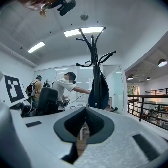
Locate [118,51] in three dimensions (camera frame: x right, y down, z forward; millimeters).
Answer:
(1792, -1735, 1984)

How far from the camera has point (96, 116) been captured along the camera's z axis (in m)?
0.071

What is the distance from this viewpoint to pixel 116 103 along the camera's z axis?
7.254 feet

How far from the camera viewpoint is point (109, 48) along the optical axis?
204.5 centimetres

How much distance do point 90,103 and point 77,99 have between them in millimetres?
1750

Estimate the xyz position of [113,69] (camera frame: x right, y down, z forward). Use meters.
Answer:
(1.417, -0.730, 2.152)

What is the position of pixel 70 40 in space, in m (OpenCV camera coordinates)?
(-0.680, -2.135, 1.905)

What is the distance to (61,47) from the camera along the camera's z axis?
2328 millimetres

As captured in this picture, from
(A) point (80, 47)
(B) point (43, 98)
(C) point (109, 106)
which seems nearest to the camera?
(B) point (43, 98)

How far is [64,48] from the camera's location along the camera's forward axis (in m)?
2.390

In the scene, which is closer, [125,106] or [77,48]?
[125,106]

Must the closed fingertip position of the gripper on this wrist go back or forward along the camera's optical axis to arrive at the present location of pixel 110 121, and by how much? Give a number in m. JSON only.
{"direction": "back", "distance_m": 0.055}

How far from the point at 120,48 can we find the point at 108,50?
75.2cm

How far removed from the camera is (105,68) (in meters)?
2.181

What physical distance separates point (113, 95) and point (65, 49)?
3902 mm

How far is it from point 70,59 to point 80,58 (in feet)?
1.830

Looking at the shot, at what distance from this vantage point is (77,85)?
2072 millimetres

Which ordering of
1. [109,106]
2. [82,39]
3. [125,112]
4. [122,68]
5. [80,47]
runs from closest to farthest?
[82,39] < [125,112] < [122,68] < [80,47] < [109,106]

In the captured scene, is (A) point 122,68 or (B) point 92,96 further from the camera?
(A) point 122,68

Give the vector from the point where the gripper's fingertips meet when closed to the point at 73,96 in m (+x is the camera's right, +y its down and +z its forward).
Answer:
(-0.429, 0.477, 1.911)

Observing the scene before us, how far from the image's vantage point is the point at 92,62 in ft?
1.108

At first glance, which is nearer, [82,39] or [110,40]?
[82,39]

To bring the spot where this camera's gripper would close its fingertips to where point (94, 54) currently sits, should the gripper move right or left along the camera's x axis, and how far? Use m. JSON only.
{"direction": "right", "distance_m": 0.078}

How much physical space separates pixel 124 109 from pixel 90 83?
1.861 m

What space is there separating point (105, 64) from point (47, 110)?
2.381 m

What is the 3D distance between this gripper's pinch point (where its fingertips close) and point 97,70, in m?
0.268

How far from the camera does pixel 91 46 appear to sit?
13.97 inches
